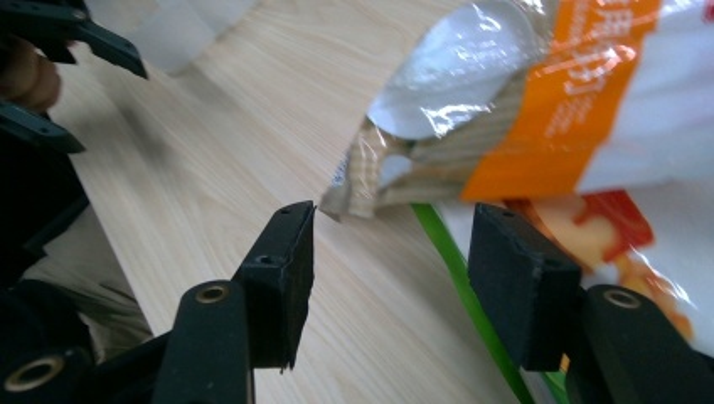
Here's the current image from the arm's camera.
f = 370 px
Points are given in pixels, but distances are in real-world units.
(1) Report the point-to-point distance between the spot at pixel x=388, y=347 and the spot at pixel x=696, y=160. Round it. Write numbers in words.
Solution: Thirteen centimetres
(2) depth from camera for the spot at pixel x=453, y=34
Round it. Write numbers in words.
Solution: Eighteen centimetres
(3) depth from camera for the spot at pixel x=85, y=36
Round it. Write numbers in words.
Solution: Twenty-four centimetres
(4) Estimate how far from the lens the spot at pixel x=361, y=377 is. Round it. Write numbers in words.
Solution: Sixteen centimetres
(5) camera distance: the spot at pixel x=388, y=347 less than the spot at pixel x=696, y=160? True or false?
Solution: False
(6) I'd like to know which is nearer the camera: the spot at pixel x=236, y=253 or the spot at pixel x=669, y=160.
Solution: The spot at pixel x=669, y=160
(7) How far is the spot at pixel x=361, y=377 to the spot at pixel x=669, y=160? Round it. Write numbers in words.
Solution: Fourteen centimetres
